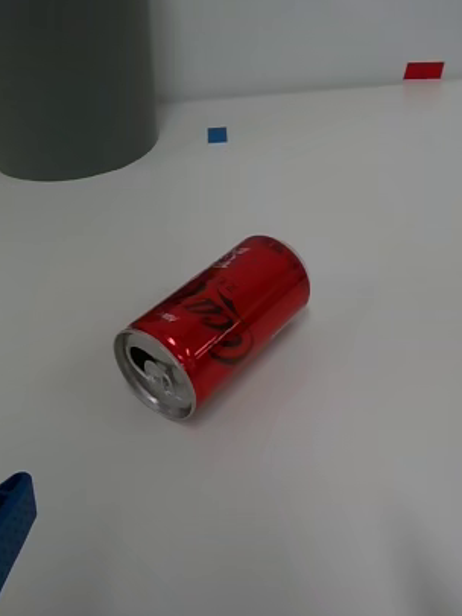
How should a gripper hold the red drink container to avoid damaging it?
Gently, without squeezing hard

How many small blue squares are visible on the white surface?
One

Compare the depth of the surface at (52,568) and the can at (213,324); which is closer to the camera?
surface at (52,568)

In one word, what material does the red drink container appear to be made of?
Metal

